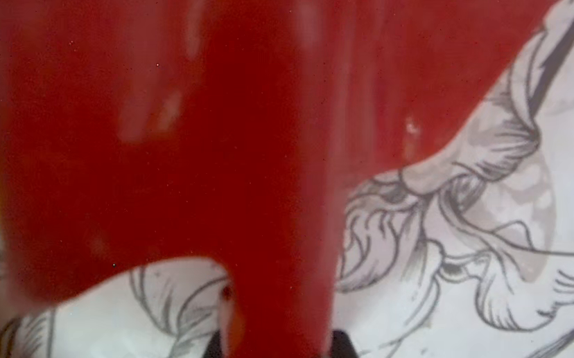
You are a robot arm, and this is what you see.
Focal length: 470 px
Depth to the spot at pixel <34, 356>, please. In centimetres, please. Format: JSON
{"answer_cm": 9.7}
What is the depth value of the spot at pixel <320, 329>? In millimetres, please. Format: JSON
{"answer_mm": 86}
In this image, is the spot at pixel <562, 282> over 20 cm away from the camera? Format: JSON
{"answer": false}
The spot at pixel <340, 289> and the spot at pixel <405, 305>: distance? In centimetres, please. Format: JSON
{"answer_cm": 1.5}
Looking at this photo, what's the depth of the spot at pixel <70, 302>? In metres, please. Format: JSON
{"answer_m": 0.093}
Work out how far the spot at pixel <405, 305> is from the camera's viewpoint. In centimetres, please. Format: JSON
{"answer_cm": 10.6}
